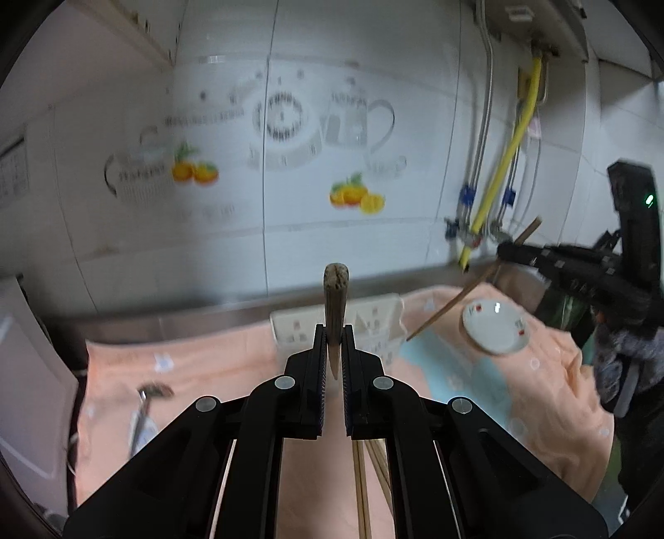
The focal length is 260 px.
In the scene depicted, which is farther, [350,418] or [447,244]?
[447,244]

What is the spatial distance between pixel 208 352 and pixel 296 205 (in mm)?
281

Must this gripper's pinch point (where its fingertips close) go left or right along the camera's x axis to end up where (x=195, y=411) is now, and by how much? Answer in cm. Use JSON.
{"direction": "left", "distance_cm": 3.9}

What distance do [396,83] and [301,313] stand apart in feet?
1.23

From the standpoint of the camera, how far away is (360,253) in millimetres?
453

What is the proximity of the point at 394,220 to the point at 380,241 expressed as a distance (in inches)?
1.78

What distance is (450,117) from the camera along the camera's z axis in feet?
1.22

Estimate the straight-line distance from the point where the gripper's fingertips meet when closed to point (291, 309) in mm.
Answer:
302

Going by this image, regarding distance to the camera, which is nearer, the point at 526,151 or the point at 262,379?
the point at 262,379

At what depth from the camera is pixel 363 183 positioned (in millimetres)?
384

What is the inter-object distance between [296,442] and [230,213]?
339mm

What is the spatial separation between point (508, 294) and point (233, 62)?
82.3 cm

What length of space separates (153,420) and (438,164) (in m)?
0.65

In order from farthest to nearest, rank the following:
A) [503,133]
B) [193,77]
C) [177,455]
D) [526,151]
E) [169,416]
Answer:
[526,151]
[503,133]
[169,416]
[193,77]
[177,455]

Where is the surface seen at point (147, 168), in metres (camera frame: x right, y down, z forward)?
(-0.242, -0.130, 0.249)

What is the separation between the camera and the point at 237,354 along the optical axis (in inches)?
15.26

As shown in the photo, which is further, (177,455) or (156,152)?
(156,152)

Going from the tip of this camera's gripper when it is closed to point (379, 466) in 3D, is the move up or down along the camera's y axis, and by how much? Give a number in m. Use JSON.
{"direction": "down", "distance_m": 0.241}

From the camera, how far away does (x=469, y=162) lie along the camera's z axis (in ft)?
1.44

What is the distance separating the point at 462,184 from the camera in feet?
1.51

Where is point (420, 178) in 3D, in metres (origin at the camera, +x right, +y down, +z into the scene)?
(0.152, -0.159, 0.416)

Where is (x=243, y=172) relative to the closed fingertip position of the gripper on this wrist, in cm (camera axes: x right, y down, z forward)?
(-12.1, -16.2, 17.8)

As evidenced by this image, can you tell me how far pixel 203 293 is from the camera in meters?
0.37

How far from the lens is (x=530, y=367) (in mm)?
409

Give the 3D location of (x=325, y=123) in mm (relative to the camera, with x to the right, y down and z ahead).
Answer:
(-12, -200, 313)

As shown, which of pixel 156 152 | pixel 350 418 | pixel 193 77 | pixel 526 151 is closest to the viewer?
pixel 350 418

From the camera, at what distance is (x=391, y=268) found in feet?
1.65
